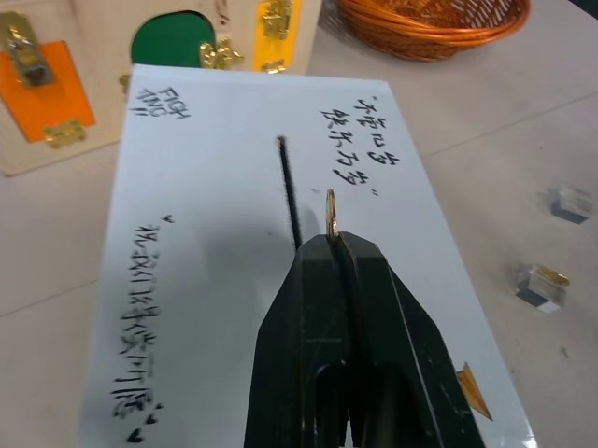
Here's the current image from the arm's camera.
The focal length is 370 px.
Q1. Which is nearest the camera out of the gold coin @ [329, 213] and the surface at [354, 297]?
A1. the surface at [354, 297]

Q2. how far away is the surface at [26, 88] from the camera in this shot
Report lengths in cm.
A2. 24 centimetres

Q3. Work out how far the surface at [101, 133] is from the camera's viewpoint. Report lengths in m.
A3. 0.31 metres

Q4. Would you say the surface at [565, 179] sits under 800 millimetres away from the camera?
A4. yes

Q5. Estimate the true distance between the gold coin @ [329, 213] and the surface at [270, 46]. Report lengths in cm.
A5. 28 centimetres

